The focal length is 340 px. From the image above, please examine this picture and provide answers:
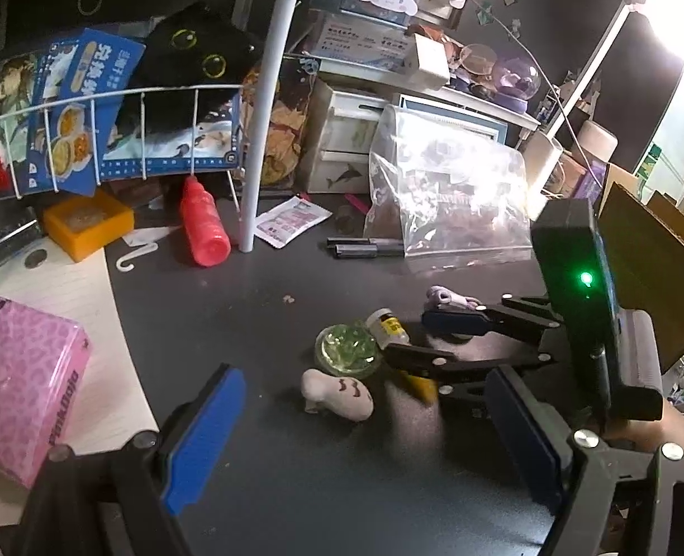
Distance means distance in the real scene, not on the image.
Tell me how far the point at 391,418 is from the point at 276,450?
0.08 metres

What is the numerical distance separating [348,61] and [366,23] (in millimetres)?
47

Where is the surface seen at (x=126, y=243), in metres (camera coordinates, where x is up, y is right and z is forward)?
(0.030, -0.195, 0.264)

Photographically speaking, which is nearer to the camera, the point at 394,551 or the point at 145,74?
the point at 394,551

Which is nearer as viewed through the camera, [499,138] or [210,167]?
[210,167]

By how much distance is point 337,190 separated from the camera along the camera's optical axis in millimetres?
400

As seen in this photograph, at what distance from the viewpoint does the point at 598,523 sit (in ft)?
0.13

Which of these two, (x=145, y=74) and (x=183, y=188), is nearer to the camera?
(x=145, y=74)

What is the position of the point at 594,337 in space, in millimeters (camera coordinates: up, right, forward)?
(-27, 114, 123)

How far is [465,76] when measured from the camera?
1.146 feet

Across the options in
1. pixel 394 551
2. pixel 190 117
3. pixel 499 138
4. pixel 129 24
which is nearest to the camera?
pixel 394 551

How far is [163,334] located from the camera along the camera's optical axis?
0.22 m

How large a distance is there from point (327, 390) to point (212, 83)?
21.4 cm

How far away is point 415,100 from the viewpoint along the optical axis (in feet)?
1.08

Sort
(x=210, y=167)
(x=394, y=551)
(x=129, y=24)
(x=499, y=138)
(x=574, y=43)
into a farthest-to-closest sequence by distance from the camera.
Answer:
(x=574, y=43) → (x=499, y=138) → (x=129, y=24) → (x=210, y=167) → (x=394, y=551)

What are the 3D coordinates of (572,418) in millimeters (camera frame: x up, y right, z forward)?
(-67, 108, 125)

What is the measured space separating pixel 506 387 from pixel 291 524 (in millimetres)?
140

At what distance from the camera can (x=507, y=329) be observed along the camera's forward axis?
0.731 feet

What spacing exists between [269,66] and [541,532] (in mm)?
367

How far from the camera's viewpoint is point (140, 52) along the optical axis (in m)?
0.16

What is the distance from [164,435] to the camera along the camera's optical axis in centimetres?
7.5

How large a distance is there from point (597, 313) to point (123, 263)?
1.066ft

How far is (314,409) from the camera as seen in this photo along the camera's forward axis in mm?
204
